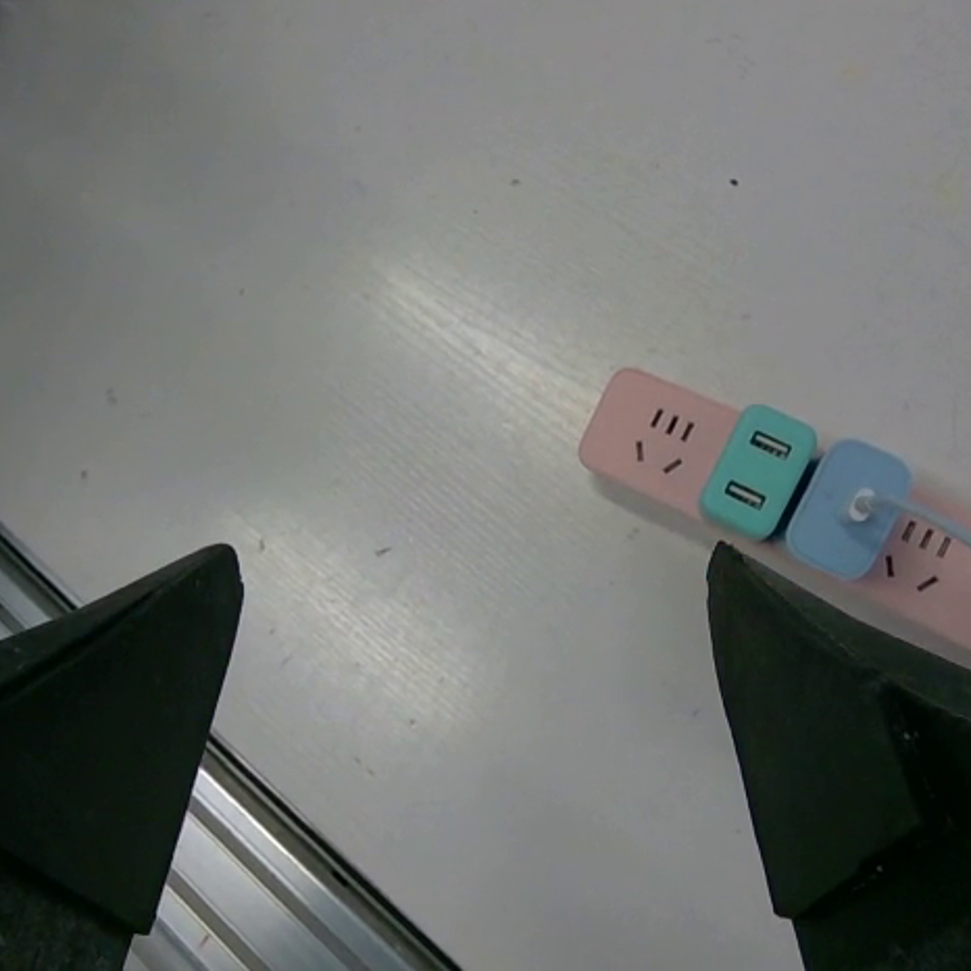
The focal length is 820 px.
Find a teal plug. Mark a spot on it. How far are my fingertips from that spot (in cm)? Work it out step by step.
Where the fingertips would meet: pixel (468, 568), depth ≈ 14.9 cm
Teal plug: pixel (755, 471), depth ≈ 26.3 cm
Forward = object depth - fingertip depth = 26.3 - 14.9 = 11.4 cm
Right of the fingertips ≈ 8.8 cm
Down from the fingertips ≈ -1.7 cm
Total distance = √(forward² + right² + down²) = √(11.4² + 8.8² + (-1.7)²) = 14.5 cm
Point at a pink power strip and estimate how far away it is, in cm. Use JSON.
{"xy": [661, 432], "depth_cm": 31.6}
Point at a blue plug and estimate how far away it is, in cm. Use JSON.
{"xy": [842, 513], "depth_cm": 25.5}
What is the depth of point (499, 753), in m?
0.33
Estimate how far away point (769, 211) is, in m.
0.35
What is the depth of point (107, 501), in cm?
39.6
